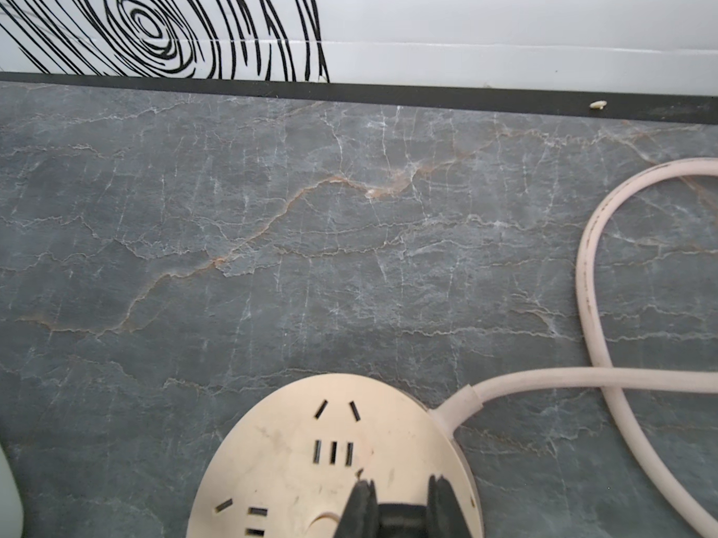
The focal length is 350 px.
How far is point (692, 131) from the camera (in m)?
0.177
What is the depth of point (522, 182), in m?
0.185
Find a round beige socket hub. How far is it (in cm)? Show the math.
Pixel: (337, 428)
Edges: (188, 526), (459, 449)
Apparent size = sqrt((459 - 188)^2 + (526 - 449)^2) = 282 px
Real size ≈ 10.5 cm
Depth = focal length * real size / apparent size = 350 * 10.5 / 282 = 13.0 cm
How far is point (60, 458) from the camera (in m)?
0.181
